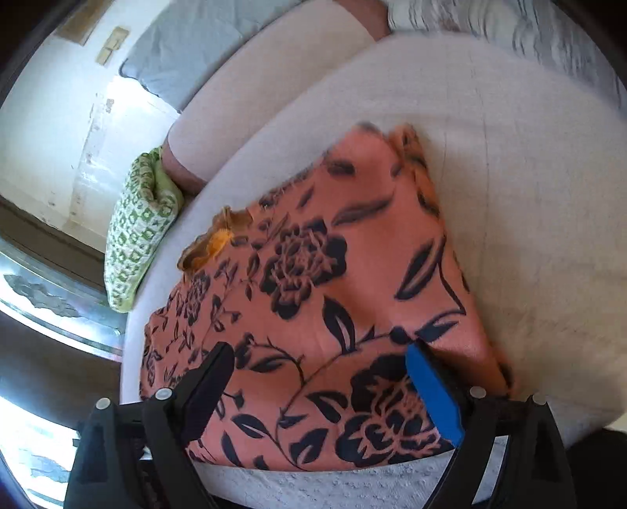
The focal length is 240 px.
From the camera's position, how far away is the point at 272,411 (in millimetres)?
128

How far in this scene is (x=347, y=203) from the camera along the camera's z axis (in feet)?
0.529

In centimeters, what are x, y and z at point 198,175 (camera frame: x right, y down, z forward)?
(-33.9, -27.8, 58.3)

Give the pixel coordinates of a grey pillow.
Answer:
(196, 44)

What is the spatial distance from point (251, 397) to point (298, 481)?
7.5 cm

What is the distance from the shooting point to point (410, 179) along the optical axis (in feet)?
0.447

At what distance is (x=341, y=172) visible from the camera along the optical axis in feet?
0.586

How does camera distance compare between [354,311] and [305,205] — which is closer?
[354,311]

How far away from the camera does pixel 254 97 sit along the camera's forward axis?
1.508 feet

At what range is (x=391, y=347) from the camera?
0.109 m

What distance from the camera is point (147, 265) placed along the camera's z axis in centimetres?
61.7

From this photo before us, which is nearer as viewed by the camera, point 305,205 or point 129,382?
point 305,205

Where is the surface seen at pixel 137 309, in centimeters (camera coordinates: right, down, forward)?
(-59.9, 12.0, 63.3)

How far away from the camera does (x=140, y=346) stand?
0.513m

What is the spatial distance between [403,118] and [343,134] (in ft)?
0.264

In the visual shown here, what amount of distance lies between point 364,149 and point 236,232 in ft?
0.565

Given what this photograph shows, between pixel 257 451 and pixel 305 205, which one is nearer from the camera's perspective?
pixel 257 451

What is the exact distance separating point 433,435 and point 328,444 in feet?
0.179
